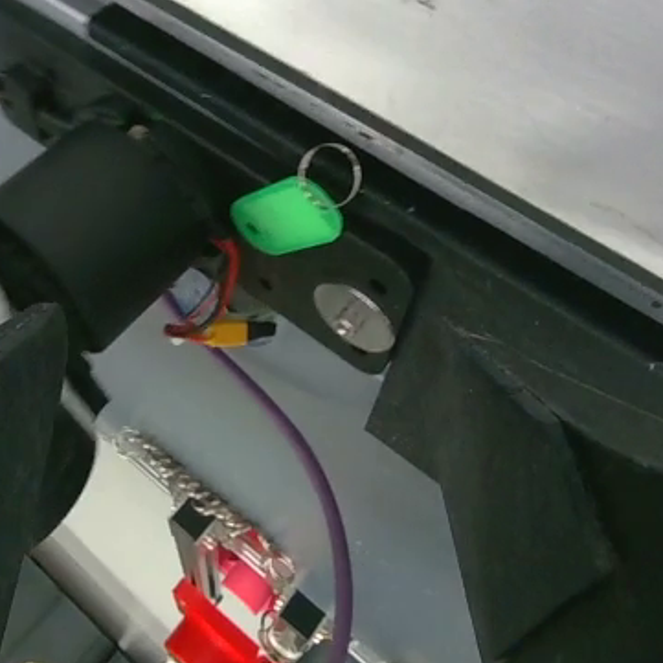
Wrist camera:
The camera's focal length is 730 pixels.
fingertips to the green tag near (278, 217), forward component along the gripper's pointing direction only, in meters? 0.062
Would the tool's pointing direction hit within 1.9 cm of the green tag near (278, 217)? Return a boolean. false
